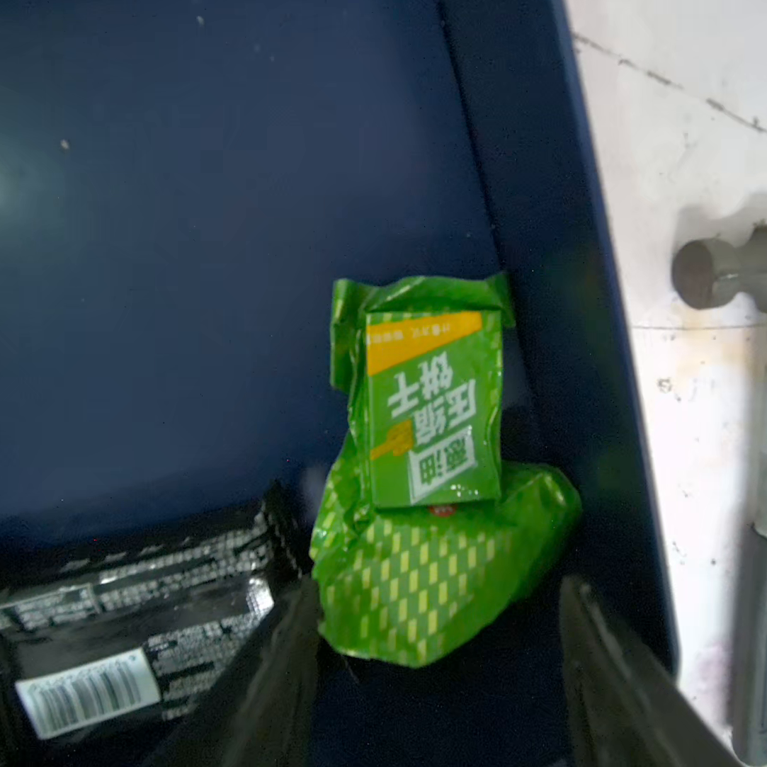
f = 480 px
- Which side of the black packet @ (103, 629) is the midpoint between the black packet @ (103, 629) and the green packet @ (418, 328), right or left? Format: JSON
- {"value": "right"}
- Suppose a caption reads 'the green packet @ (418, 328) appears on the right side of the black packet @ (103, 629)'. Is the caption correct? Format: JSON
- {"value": "yes"}
